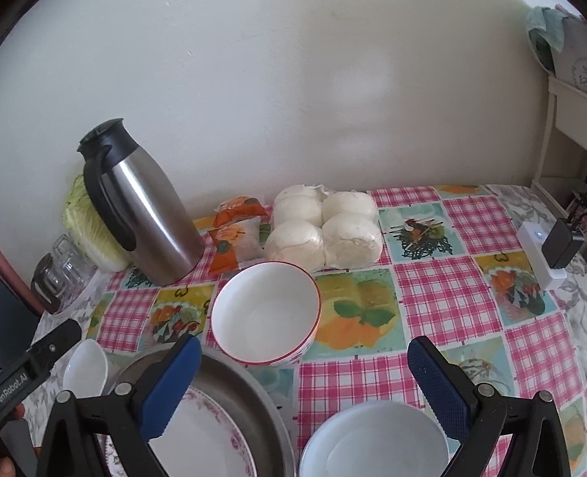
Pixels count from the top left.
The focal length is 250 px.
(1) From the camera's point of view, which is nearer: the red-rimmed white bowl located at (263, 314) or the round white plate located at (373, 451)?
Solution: the round white plate
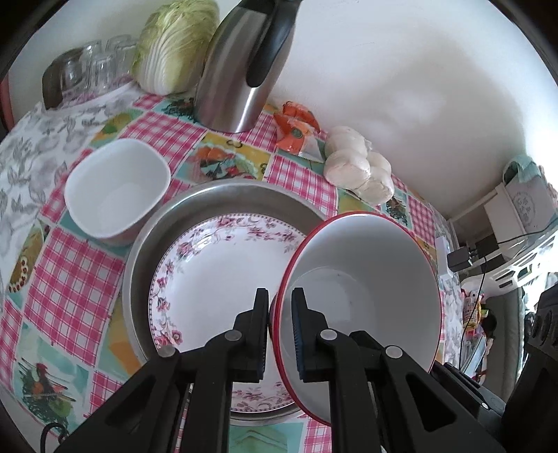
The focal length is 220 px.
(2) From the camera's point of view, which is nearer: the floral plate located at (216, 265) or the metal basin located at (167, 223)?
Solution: the metal basin
